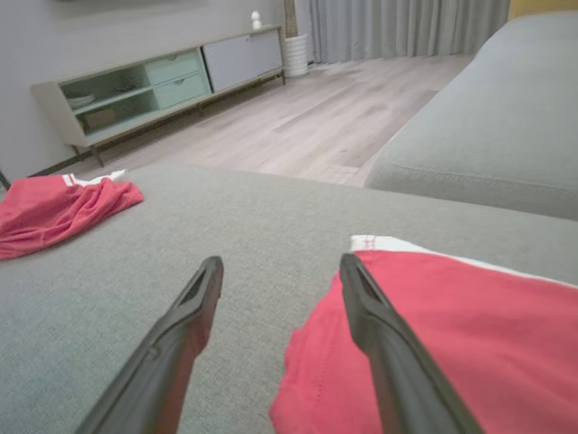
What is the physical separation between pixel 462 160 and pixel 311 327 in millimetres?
414

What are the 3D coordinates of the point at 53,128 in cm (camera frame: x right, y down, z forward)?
(-151.1, -57.0, 186.3)

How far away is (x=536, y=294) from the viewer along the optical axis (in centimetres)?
14.0

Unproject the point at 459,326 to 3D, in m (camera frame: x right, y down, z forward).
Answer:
(0.073, 0.047, 0.126)

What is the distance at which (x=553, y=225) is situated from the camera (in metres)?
0.26

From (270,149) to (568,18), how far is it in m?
1.57

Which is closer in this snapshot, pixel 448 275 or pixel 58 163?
pixel 448 275

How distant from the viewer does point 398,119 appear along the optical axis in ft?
5.48

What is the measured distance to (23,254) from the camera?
13.47 inches

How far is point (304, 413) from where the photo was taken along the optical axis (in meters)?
0.10

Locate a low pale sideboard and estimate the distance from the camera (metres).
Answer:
(156, 90), 1.985 metres

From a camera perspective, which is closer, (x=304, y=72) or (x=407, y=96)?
(x=407, y=96)

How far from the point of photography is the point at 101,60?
6.559 ft

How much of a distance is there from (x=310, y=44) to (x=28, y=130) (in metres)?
3.12

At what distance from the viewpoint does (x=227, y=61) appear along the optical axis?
2358 millimetres

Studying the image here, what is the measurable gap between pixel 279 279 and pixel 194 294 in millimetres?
148

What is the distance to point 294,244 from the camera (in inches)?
10.67
